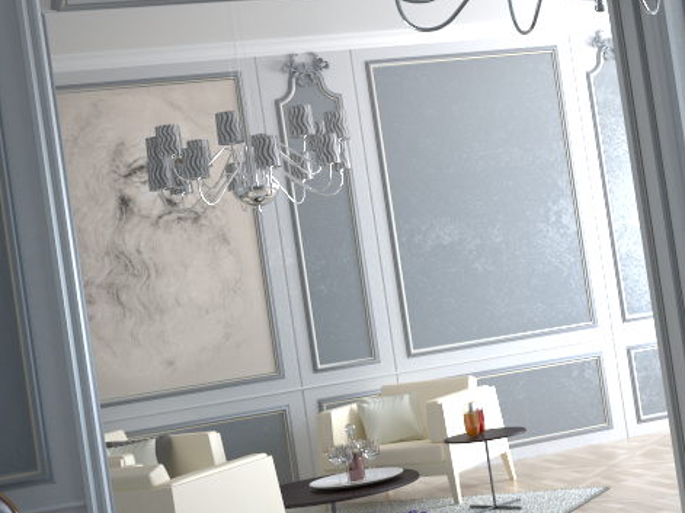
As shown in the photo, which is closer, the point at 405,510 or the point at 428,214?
the point at 405,510

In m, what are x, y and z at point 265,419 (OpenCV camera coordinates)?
(-0.45, 0.96, 7.67)

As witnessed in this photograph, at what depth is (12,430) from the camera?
3832 millimetres

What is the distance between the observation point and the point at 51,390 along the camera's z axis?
3.86m

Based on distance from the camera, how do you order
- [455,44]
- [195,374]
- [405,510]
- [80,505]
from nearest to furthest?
1. [80,505]
2. [405,510]
3. [195,374]
4. [455,44]

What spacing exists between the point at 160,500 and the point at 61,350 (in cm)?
124

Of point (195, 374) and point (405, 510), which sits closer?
point (405, 510)

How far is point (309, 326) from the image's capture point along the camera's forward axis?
7759 millimetres

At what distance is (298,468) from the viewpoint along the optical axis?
7691 millimetres

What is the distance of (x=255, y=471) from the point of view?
5357 mm

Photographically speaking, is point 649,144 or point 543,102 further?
point 543,102

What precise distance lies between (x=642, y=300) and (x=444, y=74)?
6.40 feet

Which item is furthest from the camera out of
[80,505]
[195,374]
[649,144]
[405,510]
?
[195,374]

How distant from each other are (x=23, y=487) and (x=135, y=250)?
3807mm

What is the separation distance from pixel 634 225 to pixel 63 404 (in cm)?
524

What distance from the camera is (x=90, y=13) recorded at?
6.62m

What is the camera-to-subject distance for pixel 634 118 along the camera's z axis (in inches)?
182

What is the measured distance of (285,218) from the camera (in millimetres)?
7775

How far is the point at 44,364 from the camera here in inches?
152

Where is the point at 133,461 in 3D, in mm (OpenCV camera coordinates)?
(-1008, 995, 6388)

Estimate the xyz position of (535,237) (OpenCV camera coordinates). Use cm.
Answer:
(123, -12, 813)

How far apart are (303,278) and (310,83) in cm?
118

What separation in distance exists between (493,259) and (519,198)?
0.43 metres
